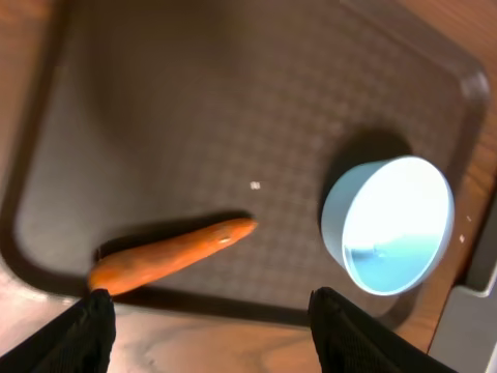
Q: How much distance separates the camera from the small light blue bowl seen at 387,211? (Unit: meters) Just the number.
A: 0.326
Q: From the fingertips, how far forward (along the gripper axis) is the small orange carrot seen at 137,265? (Unit: meters) Just the number.
A: 0.112
Q: Is the small light blue bowl seen at 387,211 leftward or rightward of the gripper?
A: right
Q: Checking alignment with the small orange carrot seen at 137,265: does the arm go left or right?
A: left
